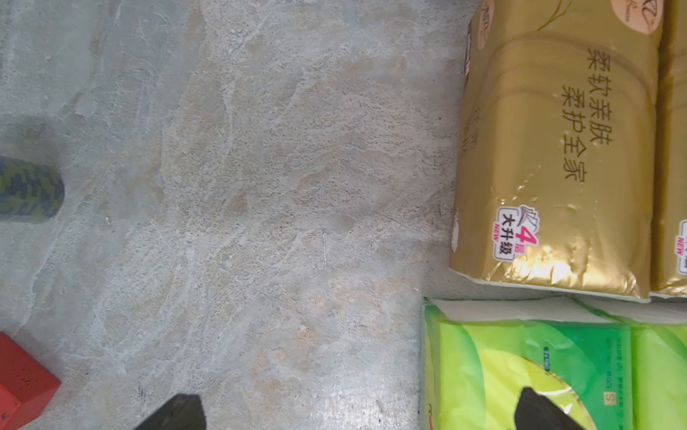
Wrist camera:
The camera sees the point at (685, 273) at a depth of 157mm.
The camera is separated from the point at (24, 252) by 255mm.
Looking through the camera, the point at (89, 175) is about 252mm away.
